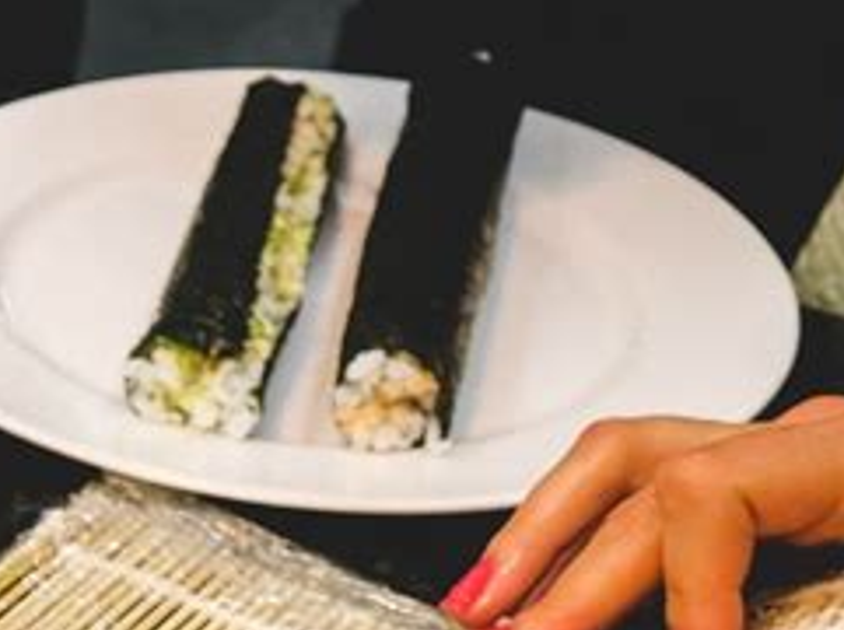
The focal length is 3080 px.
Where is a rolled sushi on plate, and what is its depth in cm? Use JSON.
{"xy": [425, 264], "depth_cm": 86.9}
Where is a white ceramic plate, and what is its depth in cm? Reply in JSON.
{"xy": [117, 204], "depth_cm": 92.2}
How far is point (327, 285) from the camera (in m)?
0.907
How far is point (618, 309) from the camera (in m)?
0.892
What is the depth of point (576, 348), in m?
0.876
